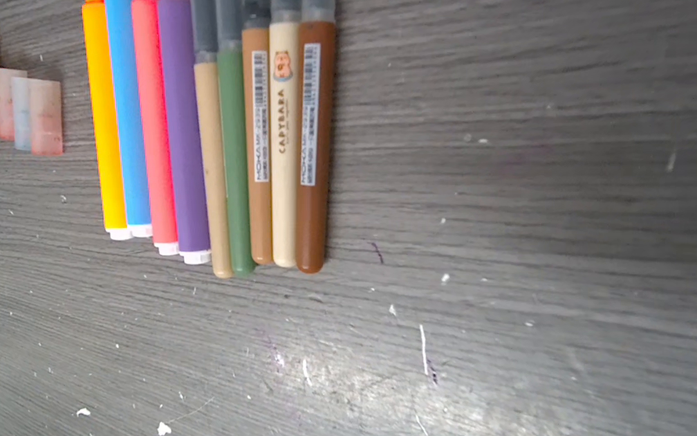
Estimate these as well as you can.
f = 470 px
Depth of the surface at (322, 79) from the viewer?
6.1in

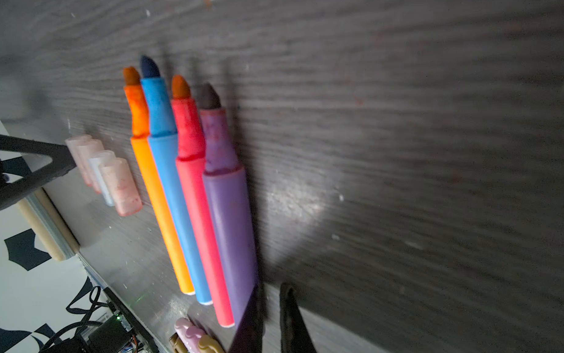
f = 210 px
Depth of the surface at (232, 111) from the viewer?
2.8in

